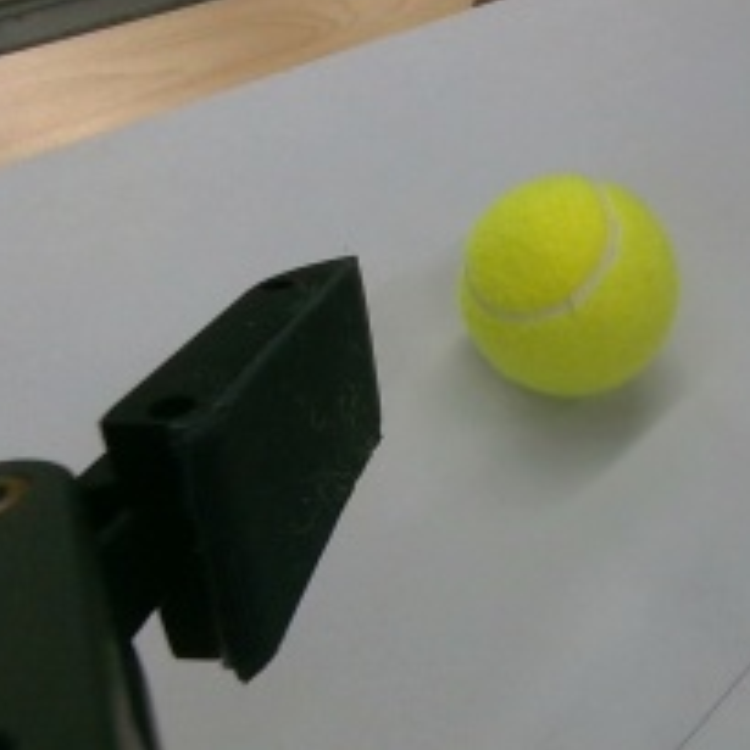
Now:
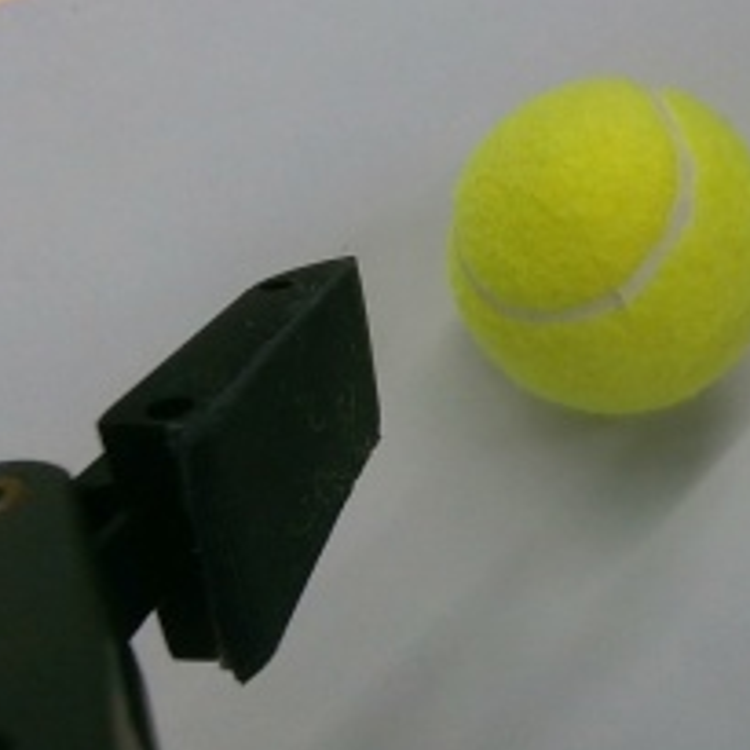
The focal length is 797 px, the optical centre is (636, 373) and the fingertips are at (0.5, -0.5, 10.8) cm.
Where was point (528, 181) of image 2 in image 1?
[516, 232]
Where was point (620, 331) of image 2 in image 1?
[572, 325]
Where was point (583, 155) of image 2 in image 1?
[550, 216]
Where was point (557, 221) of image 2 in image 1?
[534, 255]
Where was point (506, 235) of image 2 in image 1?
[501, 266]
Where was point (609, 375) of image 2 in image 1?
[565, 357]
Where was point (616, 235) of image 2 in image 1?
[571, 263]
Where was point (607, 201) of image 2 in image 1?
[565, 243]
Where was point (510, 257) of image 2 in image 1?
[503, 279]
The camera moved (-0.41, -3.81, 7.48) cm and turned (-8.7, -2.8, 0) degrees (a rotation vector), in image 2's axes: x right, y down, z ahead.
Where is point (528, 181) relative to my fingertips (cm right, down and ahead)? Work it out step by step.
Same point in image 1: (516, 232)
Lens distortion: small
Corrected for the turn = (516, 232) rotated by (8.7, 2.8, 0) degrees = (552, 104)
Shift in y = 104 − 181 = -77 px
Pixels from centre = 104 − 373 = -269 px
Depth = (focal length × move down − pixels from centre × move ahead) / shift = (797 × (-3.81) − (-269) × 7.48) / (-77) = (-3036.57 − (-2012.12)) / (-77) = -1024.45 / (-77) = 13.3 cm
Right of the camera = (x − centre x) × depth / focal length = (528 − 636) × 13.3 / 797 = -1.8 cm
Down from the camera = (y − centre y) × depth / focal length = (181 − 373) × 13.3 / 797 = -3.2 cm
Offset = (right, down, depth) − fingertips = (-1.8, -3.2, 13.3) − (0.5, -0.5, 10.8) = (-2.3, -2.7, 2.5) cm
Would the fingertips close on that exact spot? no
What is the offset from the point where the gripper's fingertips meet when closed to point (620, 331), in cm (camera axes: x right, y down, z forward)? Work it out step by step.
Same point in image 1: (572, 325)
Lens distortion: small
Corrected for the turn = (572, 325) rotated by (8.7, 2.8, 0) degrees = (610, 202)
Shift in y = 202 − 331 = -129 px
Pixels from centre = 202 − 373 = -171 px
Depth = (focal length × move down − pixels from centre × move ahead) / shift = (797 × (-3.81) − (-171) × 7.48) / (-129) = (-3036.57 − (-1279.08)) / (-129) = -1757.49 / (-129) = 13.6 cm
Right of the camera = (x − centre x) × depth / focal length = (620 − 636) × 13.6 / 797 = -0.3 cm
Down from the camera = (y − centre y) × depth / focal length = (331 − 373) × 13.6 / 797 = -0.7 cm
Offset = (right, down, depth) − fingertips = (-0.3, -0.7, 13.6) − (0.5, -0.5, 10.8) = (-0.8, -0.2, 2.8) cm
Would the fingertips close on that exact spot? no
